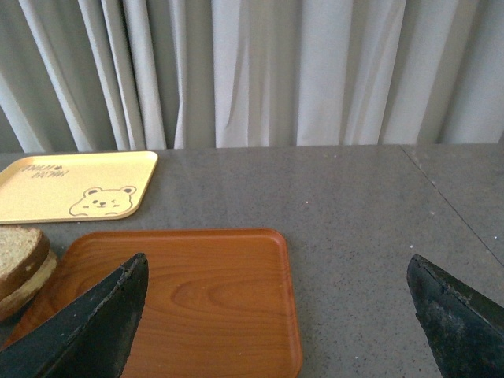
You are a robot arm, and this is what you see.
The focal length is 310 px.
(1) From the fingertips, how far forward (along the gripper axis) is the wooden tray @ <219, 318>? A rough figure will do. Tell me briefly.
Solution: Roughly 157 mm.
(2) L/R offset to the wooden tray @ <219, 318> from the tips? A rough figure will do. Answer in a sentence.
Solution: I'd say 46 mm to the left.
(3) Point the gripper at the wooden tray @ <219, 318>: going by the camera picture, up or down? Answer in a sentence.
Solution: Go down.
